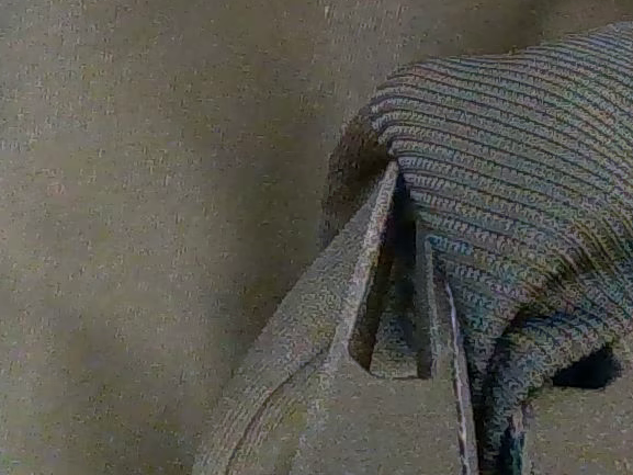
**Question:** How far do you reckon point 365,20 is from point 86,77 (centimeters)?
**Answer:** approximately 6.8cm

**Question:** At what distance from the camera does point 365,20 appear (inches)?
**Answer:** approximately 7.0in

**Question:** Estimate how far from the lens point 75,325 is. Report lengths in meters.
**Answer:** approximately 0.165m

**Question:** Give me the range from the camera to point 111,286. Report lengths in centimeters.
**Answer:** approximately 16.7cm

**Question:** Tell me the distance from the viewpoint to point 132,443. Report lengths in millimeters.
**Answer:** approximately 167mm

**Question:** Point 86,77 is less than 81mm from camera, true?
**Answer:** no

